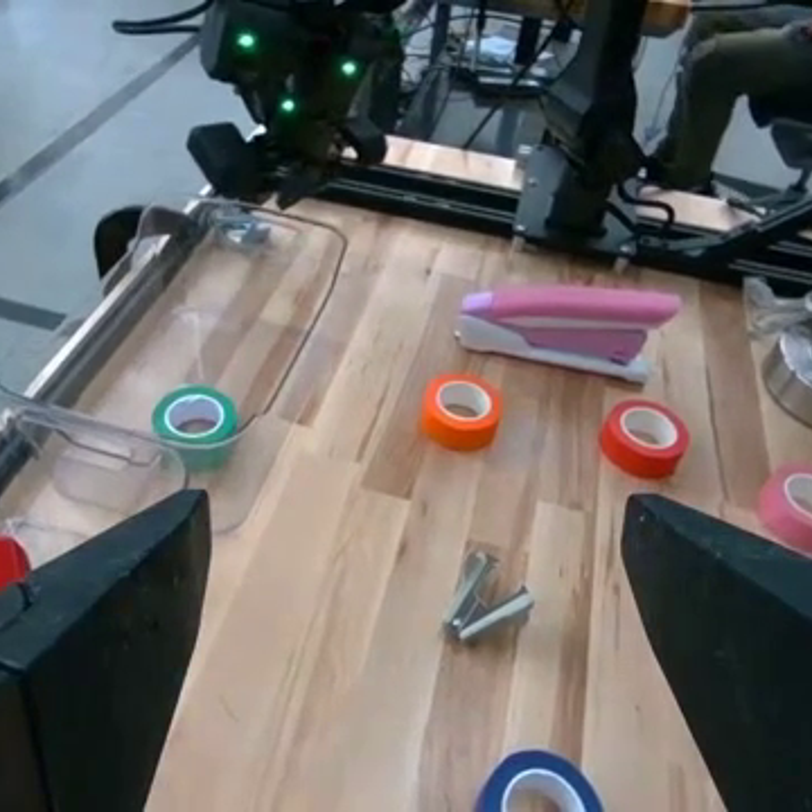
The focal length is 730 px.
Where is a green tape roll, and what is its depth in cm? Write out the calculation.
Position in the image: (197, 418)
Edge pixels: (171, 393), (229, 456)
Span in pixels = √((229 − 171)² + (456 − 393)²) = 86 px
Real span ≈ 6.6 cm
Distance from the camera = focal length × real span / span in pixels = 730 × 6.6 / 86 = 56.0 cm
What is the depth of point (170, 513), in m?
0.10
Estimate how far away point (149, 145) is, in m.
2.73
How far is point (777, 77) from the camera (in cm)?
162.6
